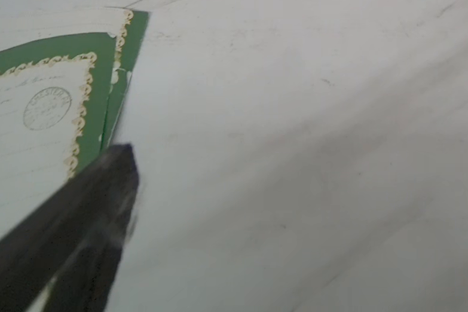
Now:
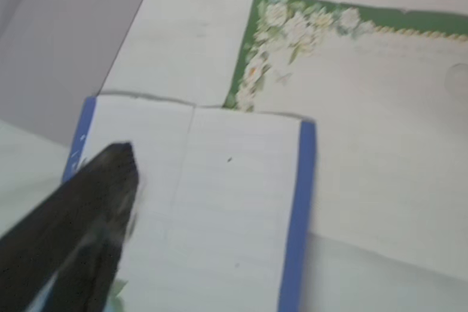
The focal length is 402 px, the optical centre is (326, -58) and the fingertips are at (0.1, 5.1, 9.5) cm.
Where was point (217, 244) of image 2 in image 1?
out of view
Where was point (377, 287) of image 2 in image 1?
out of view
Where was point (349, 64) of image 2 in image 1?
out of view
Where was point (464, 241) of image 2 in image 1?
out of view
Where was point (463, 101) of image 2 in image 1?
[44, 129]
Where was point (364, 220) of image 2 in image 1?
out of view
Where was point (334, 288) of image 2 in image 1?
out of view
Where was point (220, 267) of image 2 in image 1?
out of view
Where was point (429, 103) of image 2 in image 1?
out of view
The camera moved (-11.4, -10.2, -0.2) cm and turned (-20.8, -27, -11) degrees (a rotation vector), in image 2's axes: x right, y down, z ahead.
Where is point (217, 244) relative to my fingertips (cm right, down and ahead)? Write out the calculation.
Same point in image 1: out of view, so can't triangulate
Depth ≈ 23.2 cm
Right of the camera ≈ -6.3 cm
Down from the camera ≈ 16.3 cm
From the fingertips = (right, down, depth) - fingertips = (-6.3, 16.3, 23.2) - (0.1, 5.1, 9.5) = (-6.4, 11.2, 13.7) cm
If I closed now, would that point be between the fingertips? no
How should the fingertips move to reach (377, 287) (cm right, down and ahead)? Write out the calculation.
Same point in image 1: out of view, so can't triangulate
Depth ≈ 20.8 cm
Right of the camera ≈ 2.6 cm
Down from the camera ≈ 16.7 cm
From the fingertips = (right, down, depth) - fingertips = (2.6, 16.7, 20.8) - (0.1, 5.1, 9.5) = (2.5, 11.6, 11.3) cm
If I closed now, would that point be between the fingertips? no
